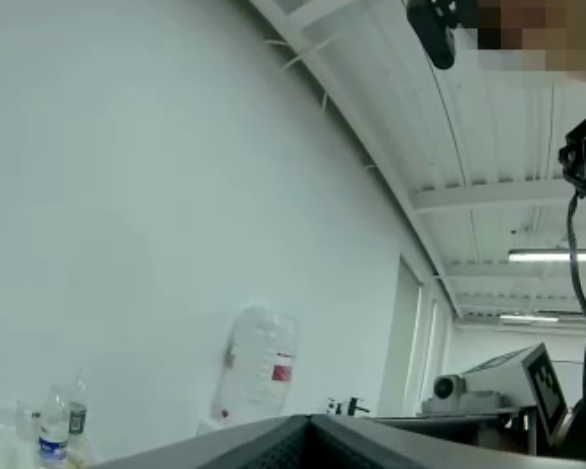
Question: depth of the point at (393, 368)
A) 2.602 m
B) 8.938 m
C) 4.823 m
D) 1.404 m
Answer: A)

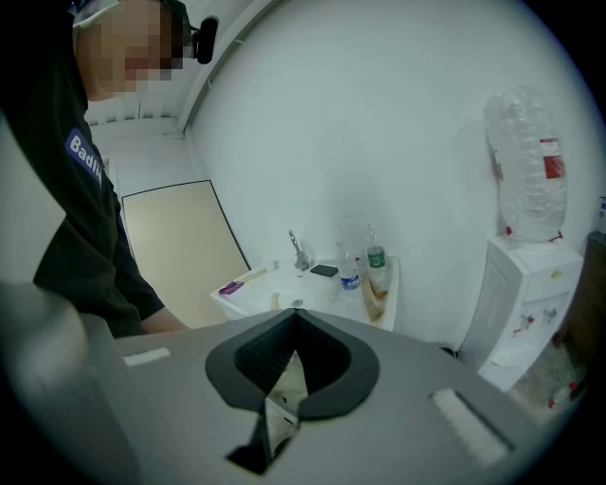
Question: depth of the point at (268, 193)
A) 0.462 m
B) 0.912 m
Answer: B)

